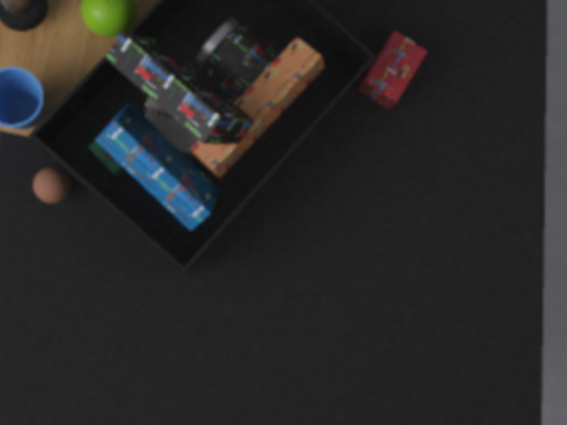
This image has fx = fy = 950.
What's the z-distance of the jar near x=234, y=57 from the camera in m? Roughly is fine. Reply in plain English. I'd say 1.3 meters.
What's the z-distance of the box near x=266, y=101 from the camera in m? Roughly is fine. Reply in plain English. I'd say 1.2 meters.
What's the z-distance of the point at x=329, y=65 from the camera in m? Roughly is fine. Reply in plain English. I'd say 1.4 meters.
What's the z-distance of the point at x=449, y=97 from the camera in m? Roughly is fine. Reply in plain English. I'd say 1.4 meters.
What's the z-distance of the point at x=285, y=90 from the camera in m? Roughly is fine. Reply in plain English. I'd say 1.2 meters.
